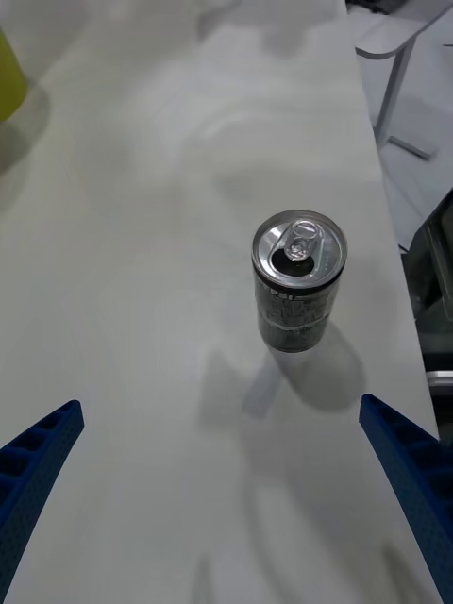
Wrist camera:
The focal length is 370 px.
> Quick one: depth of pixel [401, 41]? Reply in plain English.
That's 73.0 cm.
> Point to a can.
[298, 280]
